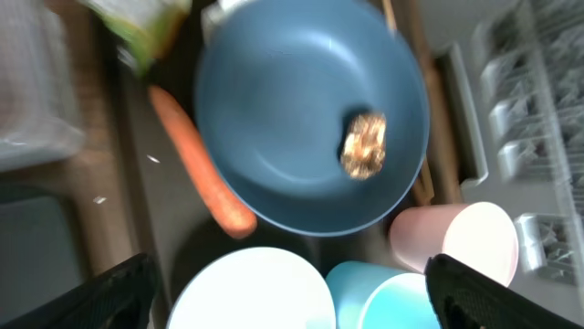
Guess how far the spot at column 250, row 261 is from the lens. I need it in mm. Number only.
213
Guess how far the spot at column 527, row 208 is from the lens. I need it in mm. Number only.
279
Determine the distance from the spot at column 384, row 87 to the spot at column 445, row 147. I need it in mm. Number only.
111
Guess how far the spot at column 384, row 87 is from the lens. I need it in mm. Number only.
289
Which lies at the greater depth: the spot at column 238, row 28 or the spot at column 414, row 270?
spot at column 414, row 270
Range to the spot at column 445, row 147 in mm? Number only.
335
